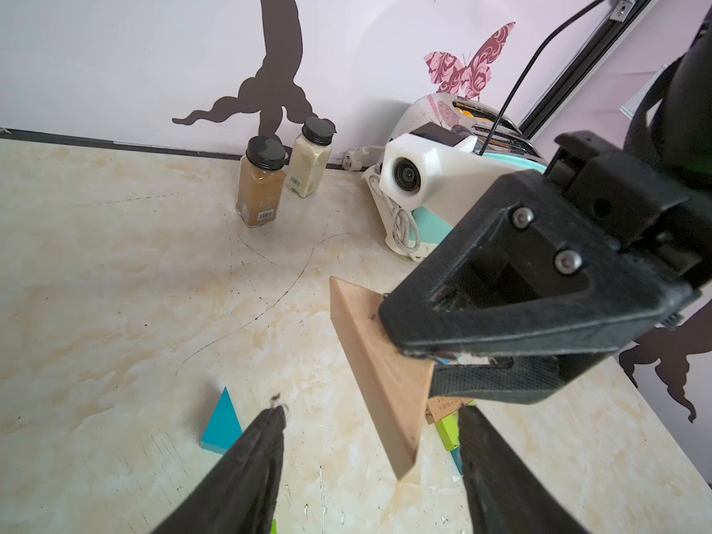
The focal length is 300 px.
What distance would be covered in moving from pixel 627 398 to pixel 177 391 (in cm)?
69.9

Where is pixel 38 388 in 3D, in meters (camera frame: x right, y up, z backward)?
(-0.243, -0.087, -0.240)

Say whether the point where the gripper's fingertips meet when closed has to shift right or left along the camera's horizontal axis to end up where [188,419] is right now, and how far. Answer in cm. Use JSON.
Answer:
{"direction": "left", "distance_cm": 14.7}

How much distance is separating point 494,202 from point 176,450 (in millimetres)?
293

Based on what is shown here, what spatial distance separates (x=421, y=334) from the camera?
8.4cm

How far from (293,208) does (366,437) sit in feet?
0.991

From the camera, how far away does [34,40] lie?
31.4 centimetres

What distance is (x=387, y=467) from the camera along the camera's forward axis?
0.308 metres

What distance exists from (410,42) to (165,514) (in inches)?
23.82

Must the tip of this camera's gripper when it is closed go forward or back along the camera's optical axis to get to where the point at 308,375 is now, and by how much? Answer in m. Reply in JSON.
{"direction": "forward", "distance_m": 0.230}

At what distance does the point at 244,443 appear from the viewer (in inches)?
3.18

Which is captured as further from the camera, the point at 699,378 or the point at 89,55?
the point at 699,378

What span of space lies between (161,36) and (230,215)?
208 mm

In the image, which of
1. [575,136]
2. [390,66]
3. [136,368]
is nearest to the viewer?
[575,136]

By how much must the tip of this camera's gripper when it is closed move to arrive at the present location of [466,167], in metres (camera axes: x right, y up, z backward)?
(0.054, 0.096, -0.055)

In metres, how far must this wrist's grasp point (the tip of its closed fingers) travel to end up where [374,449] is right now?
0.252

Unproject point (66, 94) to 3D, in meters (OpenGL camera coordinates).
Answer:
(-0.344, 0.192, -0.358)

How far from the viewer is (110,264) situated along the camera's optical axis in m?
0.308

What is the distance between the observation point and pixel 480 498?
81mm

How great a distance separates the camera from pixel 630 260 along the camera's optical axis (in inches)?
3.51

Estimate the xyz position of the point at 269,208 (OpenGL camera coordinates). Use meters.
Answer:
(-0.112, 0.072, -0.390)

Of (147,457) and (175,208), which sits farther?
(175,208)

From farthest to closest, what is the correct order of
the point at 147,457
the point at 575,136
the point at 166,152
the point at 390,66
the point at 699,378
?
the point at 699,378, the point at 390,66, the point at 166,152, the point at 147,457, the point at 575,136

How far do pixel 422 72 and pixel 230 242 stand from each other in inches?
16.71

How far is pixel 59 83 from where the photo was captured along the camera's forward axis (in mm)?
348

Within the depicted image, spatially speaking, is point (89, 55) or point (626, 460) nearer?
point (89, 55)

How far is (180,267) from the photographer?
33.5 centimetres
